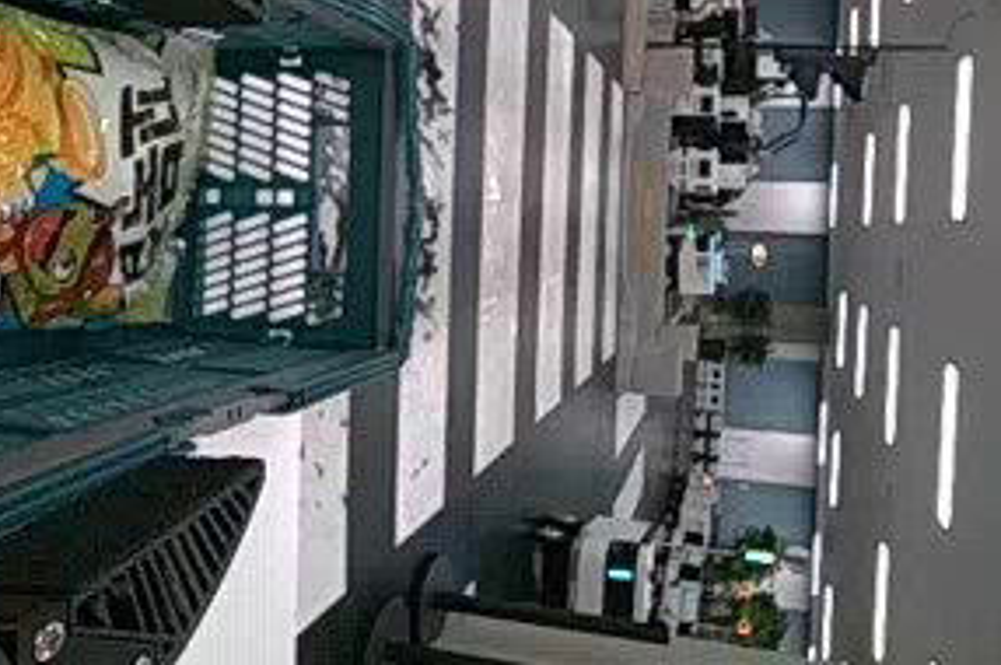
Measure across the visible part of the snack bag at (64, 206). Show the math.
True size: about 14.4 cm
Opposite edges: (62, 25), (66, 326)
Size in pixels = sqrt((66 - 62)^2 + (326 - 25)^2) = 301 px
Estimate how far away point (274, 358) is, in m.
0.424
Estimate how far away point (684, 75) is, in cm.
662.9
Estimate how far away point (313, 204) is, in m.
0.475
